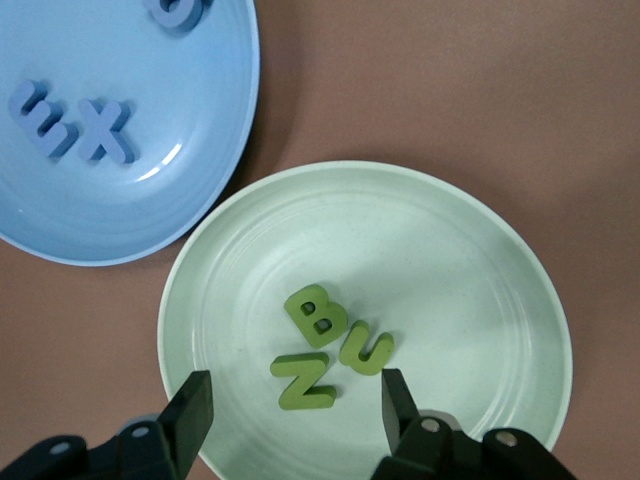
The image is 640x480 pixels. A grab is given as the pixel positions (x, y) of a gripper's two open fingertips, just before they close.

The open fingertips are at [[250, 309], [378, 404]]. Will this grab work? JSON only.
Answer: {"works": false, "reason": "slips"}

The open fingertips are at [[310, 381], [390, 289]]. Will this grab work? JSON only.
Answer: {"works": false, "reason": "blocked"}

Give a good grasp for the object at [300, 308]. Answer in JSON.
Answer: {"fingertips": [[275, 286], [401, 364]]}

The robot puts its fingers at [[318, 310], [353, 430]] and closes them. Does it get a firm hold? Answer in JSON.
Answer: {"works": false, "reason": "slips"}

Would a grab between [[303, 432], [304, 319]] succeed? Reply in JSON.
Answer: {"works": false, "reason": "blocked"}

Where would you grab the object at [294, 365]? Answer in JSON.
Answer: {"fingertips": [[262, 355], [346, 400]]}

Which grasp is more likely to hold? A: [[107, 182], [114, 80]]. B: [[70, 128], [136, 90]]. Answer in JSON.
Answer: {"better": "A", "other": "blocked"}

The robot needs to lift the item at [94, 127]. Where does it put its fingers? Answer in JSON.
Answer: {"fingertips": [[83, 86], [132, 176]]}

